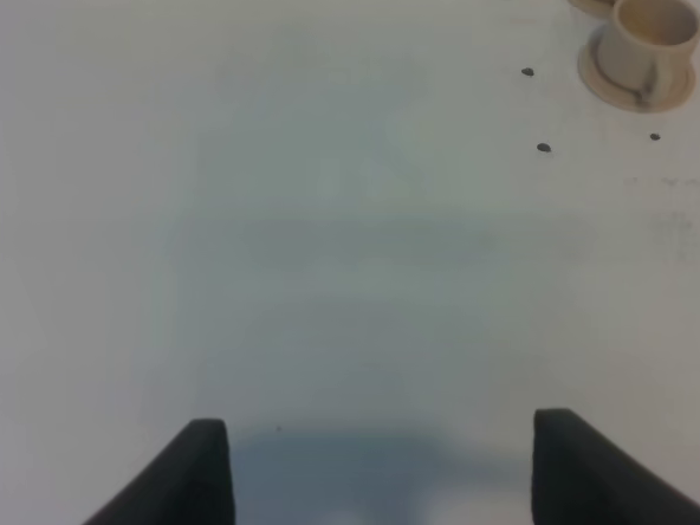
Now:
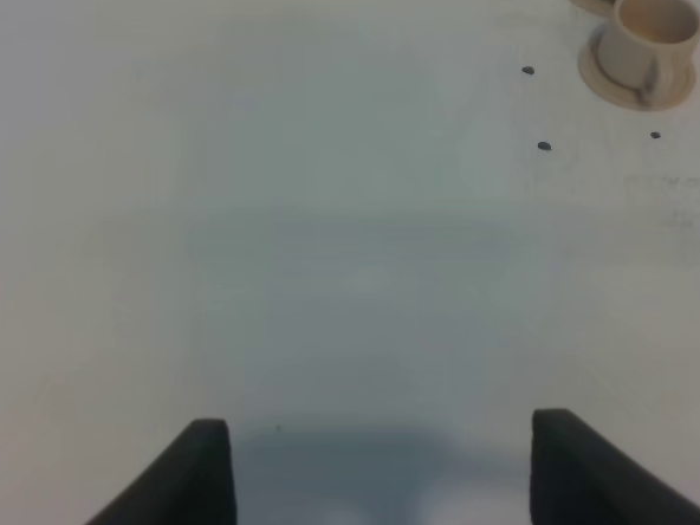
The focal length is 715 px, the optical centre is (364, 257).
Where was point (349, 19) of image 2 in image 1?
[349, 20]
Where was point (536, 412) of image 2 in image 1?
[537, 412]
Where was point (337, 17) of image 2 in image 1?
[337, 18]
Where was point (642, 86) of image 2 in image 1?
[641, 88]
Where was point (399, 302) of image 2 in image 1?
[397, 303]
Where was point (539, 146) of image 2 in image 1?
[539, 147]
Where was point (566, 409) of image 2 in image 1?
[568, 409]
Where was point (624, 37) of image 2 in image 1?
[623, 39]
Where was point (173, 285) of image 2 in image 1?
[172, 286]
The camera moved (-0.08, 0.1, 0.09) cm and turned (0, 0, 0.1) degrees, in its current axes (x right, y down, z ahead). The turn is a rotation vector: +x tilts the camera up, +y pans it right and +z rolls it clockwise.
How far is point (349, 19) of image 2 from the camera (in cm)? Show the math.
In image 1: (349, 20)
Lens distortion: small
Corrected for the turn = (349, 20) rotated by (0, 0, -0.1) degrees = (349, 20)
Disparity in y = 20 - 19 = 1 px, too small to triangulate
Depth by eye ≈ 47.5 cm
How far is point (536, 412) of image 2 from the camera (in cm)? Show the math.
In image 1: (537, 412)
Lens distortion: small
Corrected for the turn = (537, 412) rotated by (0, 0, -0.1) degrees = (537, 412)
Disparity in x = 537 - 536 = 1 px, too small to triangulate
Depth by eye ≈ 33.1 cm
